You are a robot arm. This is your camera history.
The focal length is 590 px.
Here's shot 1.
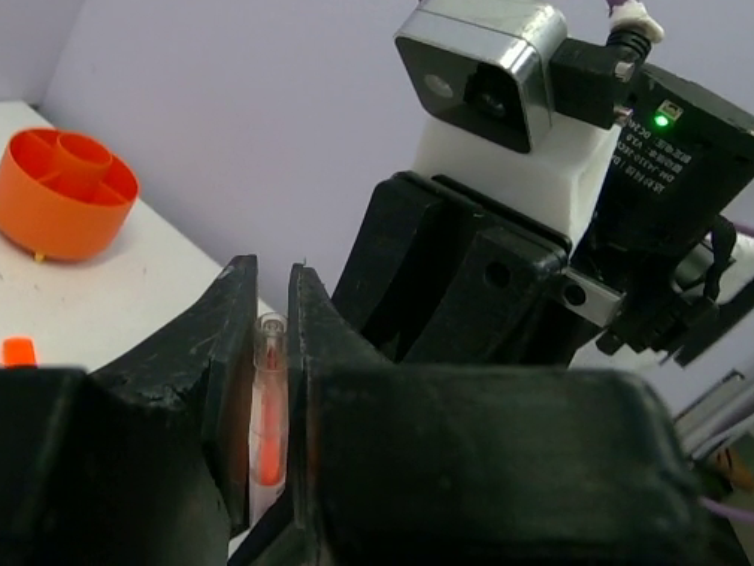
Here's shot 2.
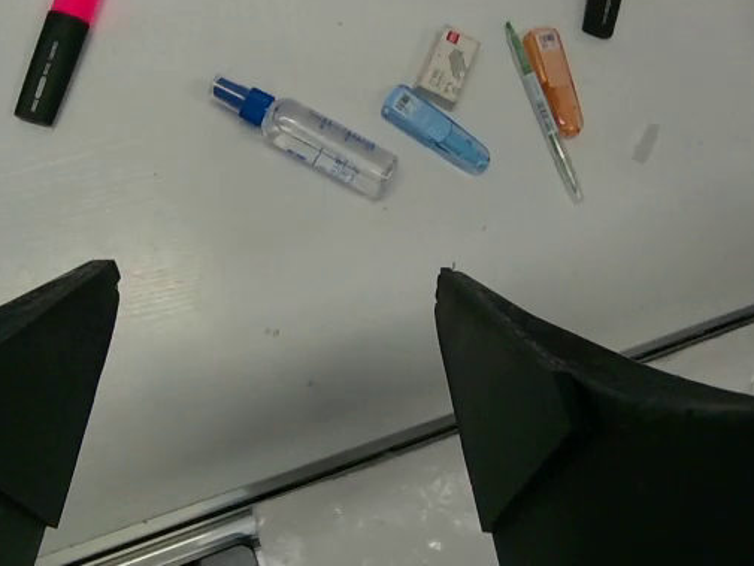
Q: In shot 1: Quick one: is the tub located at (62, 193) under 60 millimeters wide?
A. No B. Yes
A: A.
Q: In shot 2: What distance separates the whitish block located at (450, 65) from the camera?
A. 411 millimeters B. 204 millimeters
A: A.
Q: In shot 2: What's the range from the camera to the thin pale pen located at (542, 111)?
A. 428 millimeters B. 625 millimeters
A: A.
